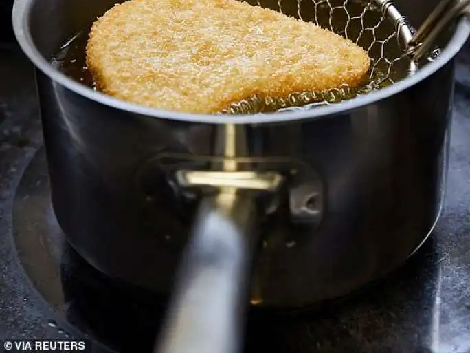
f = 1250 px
- Is distance camera to the point at [237, 34] smaller than 30 cm? (yes/no)
= no
- Work out how far the breaded cutlet located at [214, 52] is from the point at [142, 199]. In centimetres, please. Round it.
= 8
- Are the camera and the wire mesh frying basket separated by more than 100 cm? (yes/no)
= no
- Judge whether the breaded cutlet located at [214, 52] lies more than 24 cm away from the camera. (yes/no)
= yes
